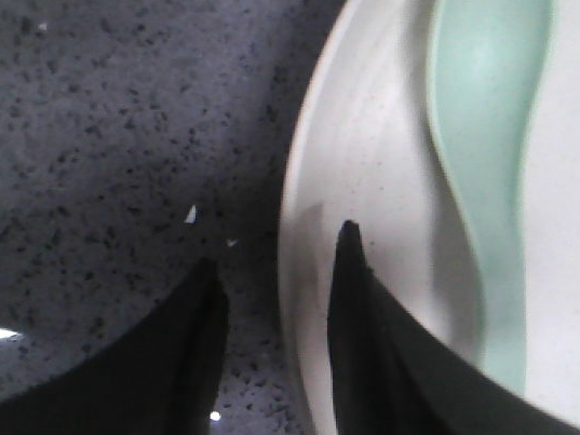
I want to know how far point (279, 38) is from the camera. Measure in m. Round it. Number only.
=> 0.14
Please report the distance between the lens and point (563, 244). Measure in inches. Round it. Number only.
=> 7
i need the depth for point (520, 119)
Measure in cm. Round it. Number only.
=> 14
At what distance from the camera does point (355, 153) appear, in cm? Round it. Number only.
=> 14
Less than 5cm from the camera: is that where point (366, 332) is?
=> No
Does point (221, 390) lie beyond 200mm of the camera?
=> No
